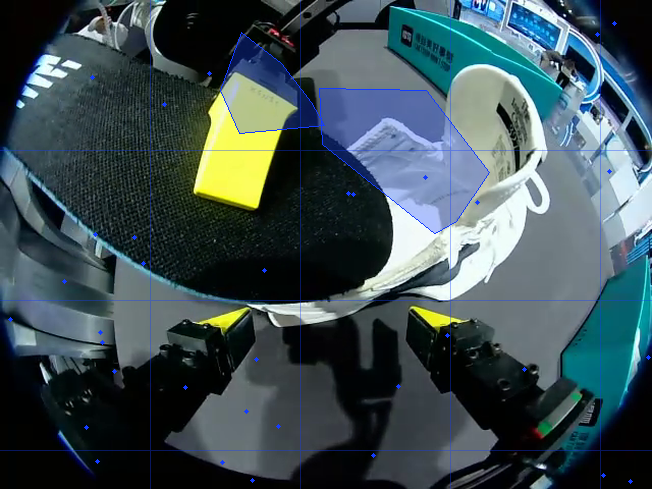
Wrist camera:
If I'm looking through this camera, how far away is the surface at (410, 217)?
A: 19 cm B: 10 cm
A
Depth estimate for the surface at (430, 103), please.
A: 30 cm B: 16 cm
A
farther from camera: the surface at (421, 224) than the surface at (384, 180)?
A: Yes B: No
A
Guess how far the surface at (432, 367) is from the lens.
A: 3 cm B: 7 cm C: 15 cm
B
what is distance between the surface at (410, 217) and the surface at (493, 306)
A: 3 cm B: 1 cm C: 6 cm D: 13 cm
D
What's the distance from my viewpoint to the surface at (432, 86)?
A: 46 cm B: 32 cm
B
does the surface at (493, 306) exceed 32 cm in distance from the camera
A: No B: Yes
A
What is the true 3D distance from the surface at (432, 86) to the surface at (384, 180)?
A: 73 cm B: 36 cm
B
